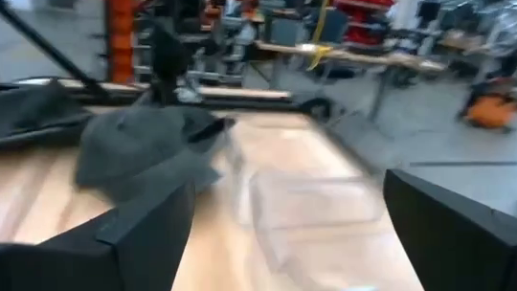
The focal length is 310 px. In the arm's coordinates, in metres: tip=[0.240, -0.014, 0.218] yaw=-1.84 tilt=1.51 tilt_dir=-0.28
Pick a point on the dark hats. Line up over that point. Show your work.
Dark hats: pixel (142, 151)
Going straight down, the gripper lands: below the image
Offset right in the image ≈ -0.148 m
Offset up in the image ≈ 0.286 m
Image right, in the arm's axes = (cos(yaw), sin(yaw)) = (cos(-1.84), sin(-1.84)) = (-0.266, -0.964)
Image up, in the arm's axes = (-sin(yaw), cos(yaw)) = (0.964, -0.266)
Move = offset right × image right + offset up × image up = -0.148 × (-0.266, -0.964) + 0.286 × (0.964, -0.266) = (0.315, 0.067) m
Goal = tip + move = (0.240, -0.014) + (0.315, 0.067) = (0.555, 0.053) m
Length of the move = √(0.315² + 0.067²) = 0.322 m
Already lined up (within 0.02 m)? 0.322 ≥ 0.02, so no
